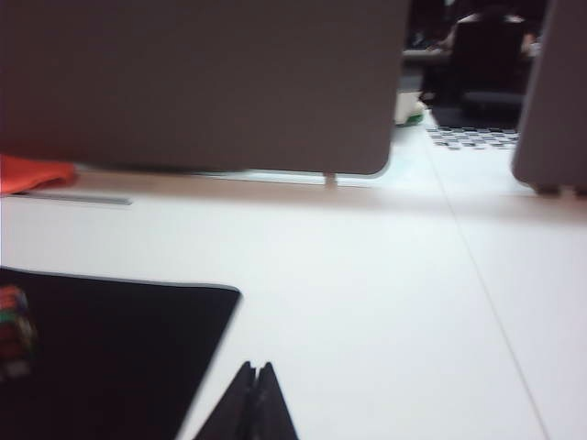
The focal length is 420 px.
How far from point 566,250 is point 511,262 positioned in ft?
0.299

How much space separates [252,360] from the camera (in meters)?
0.373

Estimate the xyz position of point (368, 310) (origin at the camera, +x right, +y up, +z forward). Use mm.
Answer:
(73, -96, 438)

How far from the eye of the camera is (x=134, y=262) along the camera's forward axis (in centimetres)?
52.1

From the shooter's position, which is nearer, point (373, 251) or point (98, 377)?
point (98, 377)

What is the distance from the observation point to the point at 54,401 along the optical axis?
0.329m

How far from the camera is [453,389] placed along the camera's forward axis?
346mm

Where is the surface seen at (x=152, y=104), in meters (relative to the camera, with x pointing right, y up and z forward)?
(-0.255, 0.200, 0.730)

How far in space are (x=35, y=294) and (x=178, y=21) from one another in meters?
0.451

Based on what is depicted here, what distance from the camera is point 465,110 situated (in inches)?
47.67

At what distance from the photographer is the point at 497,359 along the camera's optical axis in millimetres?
376

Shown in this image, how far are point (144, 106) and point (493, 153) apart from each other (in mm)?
741

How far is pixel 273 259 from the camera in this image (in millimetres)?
529

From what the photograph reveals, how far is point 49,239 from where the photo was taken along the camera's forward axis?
57.4cm

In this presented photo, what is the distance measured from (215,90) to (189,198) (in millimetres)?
186

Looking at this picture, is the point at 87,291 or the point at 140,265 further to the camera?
the point at 140,265

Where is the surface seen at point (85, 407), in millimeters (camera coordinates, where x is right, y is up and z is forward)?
(-165, -146, 324)

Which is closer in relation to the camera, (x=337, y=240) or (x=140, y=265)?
(x=140, y=265)

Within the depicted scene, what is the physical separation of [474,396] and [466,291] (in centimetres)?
15.2

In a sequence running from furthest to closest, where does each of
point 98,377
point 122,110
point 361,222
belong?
point 122,110
point 361,222
point 98,377

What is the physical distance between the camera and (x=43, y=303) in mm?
443

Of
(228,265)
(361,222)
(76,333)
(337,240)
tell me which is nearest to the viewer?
(76,333)

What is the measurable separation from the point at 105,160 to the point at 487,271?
69.0cm
